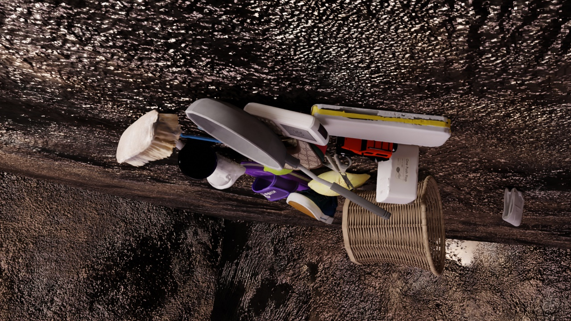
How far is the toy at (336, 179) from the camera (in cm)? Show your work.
Edges: (307, 184), (370, 176)
Real span: about 16.3 cm
Span in pixels = sqrt((370 - 307)^2 + (184 - 176)^2) = 64 px
Focal length: about 410 px
Depth = focal length * real span / span in pixels = 410 * 16.3 / 64 = 104.4 cm
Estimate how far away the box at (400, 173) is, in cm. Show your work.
Edges: (399, 143), (399, 204)
Real span: about 11.8 cm
Span in pixels = 204 - 143 = 61 px
Depth = focal length * real span / span in pixels = 410 * 11.8 / 61 = 79.3 cm
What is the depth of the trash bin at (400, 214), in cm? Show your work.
Edges: (351, 214), (422, 214)
Real span: about 21.0 cm
Span in pixels = 422 - 351 = 71 px
Depth = focal length * real span / span in pixels = 410 * 21.0 / 71 = 121.3 cm
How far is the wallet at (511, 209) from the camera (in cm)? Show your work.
Edges: (515, 188), (511, 224)
Real span: about 8.9 cm
Span in pixels = sqrt((515 - 511)^2 + (224 - 188)^2) = 36 px
Depth = focal length * real span / span in pixels = 410 * 8.9 / 36 = 101.4 cm
